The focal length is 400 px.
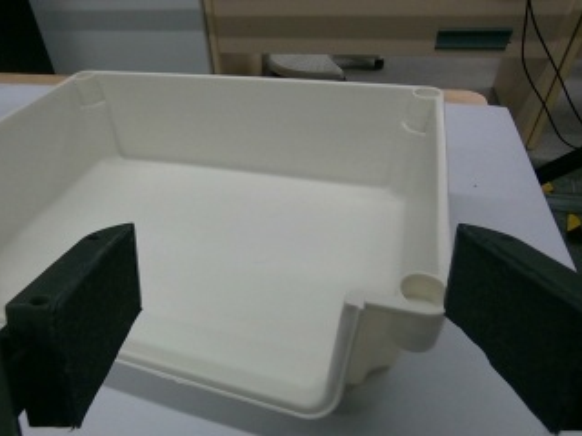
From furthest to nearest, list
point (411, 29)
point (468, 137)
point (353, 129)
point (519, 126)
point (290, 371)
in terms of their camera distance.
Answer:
1. point (519, 126)
2. point (411, 29)
3. point (468, 137)
4. point (353, 129)
5. point (290, 371)

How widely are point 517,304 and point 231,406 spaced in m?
0.15

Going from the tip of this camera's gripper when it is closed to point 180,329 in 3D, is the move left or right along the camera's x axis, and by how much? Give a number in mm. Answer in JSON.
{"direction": "left", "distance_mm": 61}

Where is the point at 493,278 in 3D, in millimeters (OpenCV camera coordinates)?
(42, 13, 86)

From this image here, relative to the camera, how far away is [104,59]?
1.54m

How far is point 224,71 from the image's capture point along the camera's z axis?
1563 mm

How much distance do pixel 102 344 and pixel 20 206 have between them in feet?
0.88

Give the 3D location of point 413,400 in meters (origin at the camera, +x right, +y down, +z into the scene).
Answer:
(0.057, 0.086, 0.191)

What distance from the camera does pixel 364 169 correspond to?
31.3 centimetres

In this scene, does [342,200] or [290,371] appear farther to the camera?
[342,200]

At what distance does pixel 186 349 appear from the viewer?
0.21 m

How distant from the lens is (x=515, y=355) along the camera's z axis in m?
0.08

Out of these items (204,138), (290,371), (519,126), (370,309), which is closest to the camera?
(370,309)

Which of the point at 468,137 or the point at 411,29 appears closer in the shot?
the point at 468,137

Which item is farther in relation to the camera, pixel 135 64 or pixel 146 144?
pixel 135 64

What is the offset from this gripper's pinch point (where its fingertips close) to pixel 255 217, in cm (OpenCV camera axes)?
(-2.6, -0.9, 18.2)

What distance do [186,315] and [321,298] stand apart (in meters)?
0.08

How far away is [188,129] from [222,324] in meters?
0.18

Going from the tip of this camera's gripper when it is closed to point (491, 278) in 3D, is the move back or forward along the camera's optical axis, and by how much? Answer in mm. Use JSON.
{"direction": "back", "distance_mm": 26}

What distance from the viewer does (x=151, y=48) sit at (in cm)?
148.3

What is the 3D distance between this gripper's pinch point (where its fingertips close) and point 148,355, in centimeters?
9.7

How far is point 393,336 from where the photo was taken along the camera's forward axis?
0.14m

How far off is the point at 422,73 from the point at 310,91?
6.194 ft

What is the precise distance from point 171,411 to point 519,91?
164.0 centimetres

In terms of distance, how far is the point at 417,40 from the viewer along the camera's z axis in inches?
52.35

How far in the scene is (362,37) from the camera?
1.36m

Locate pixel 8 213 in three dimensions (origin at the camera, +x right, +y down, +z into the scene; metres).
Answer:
(-0.207, -0.003, 0.270)
